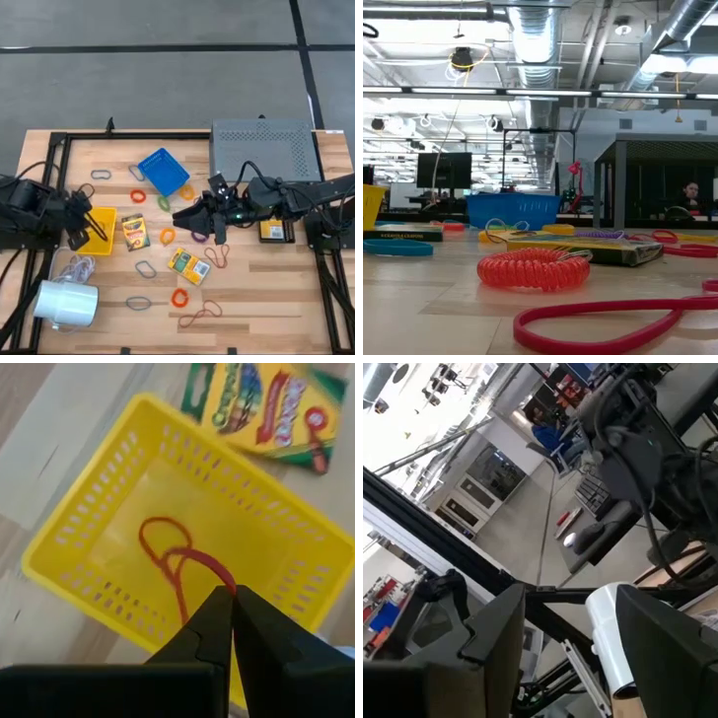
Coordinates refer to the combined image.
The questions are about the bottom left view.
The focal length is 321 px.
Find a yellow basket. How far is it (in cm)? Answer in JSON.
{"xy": [84, 521], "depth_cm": 18.4}
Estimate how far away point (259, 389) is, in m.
0.222
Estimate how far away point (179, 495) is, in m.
0.222
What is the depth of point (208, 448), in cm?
17.4
